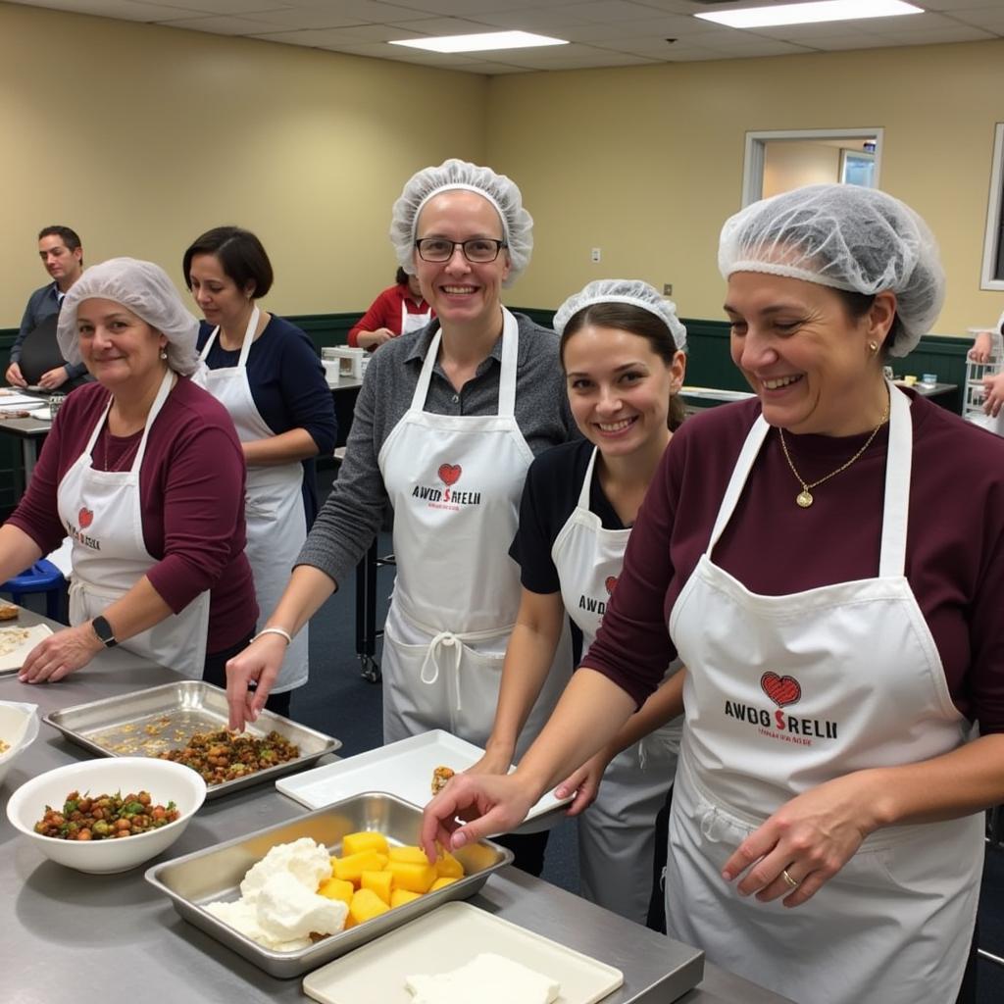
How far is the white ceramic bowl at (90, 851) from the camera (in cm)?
151.8
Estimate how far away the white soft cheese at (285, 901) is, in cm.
124.4
